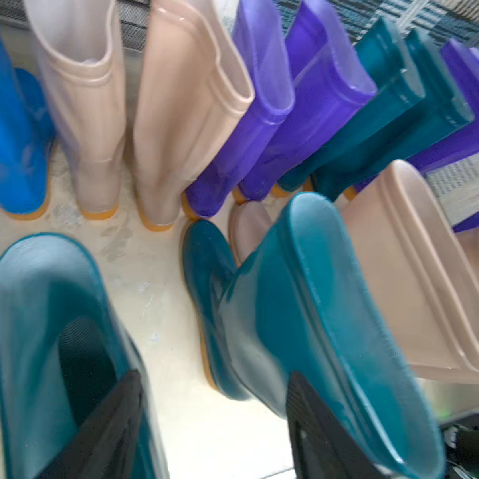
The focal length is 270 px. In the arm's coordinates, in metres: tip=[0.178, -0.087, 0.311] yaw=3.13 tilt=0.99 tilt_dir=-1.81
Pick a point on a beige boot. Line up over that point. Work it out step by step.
Beige boot: pixel (75, 27)
Spot straight below the gripper: (141, 382)
Gap right in the picture ≈ -0.096 m
Gap up in the picture ≈ 0.213 m
Picture right, in the arm's axes = (cos(yaw), sin(yaw)) = (cos(3.13), sin(3.13)) = (-1.000, 0.012)
Picture up, in the arm's axes = (-sin(yaw), cos(yaw)) = (-0.012, -1.000)
Move = gap right · picture right + gap up · picture up = -0.096 · (-1.000, 0.012) + 0.213 · (-0.012, -1.000) = (0.093, -0.214) m
Target = tip + move = (0.178, -0.087) + (0.093, -0.214) = (0.271, -0.301) m
Distance to move = √(0.093² + (-0.214)²) = 0.233 m
Lined up before moving (within 0.02 m)? 0.233 ≥ 0.02, so no
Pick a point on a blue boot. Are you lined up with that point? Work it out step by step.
Blue boot: pixel (288, 311)
Spot straight below the gripper: (141, 382)
Gap right in the picture ≈ 0.074 m
Gap up in the picture ≈ 0.041 m
Picture right, in the arm's axes = (cos(yaw), sin(yaw)) = (cos(3.13), sin(3.13)) = (-1.000, 0.012)
Picture up, in the arm's axes = (-sin(yaw), cos(yaw)) = (-0.012, -1.000)
Move = gap right · picture right + gap up · picture up = 0.074 · (-1.000, 0.012) + 0.041 · (-0.012, -1.000) = (-0.074, -0.040) m
Target = tip + move = (0.178, -0.087) + (-0.074, -0.040) = (0.104, -0.127) m
Distance to move = √((-0.074)² + (-0.040)²) = 0.084 m
Lined up (within 0.02 m)? 0.084 ≥ 0.02, so no
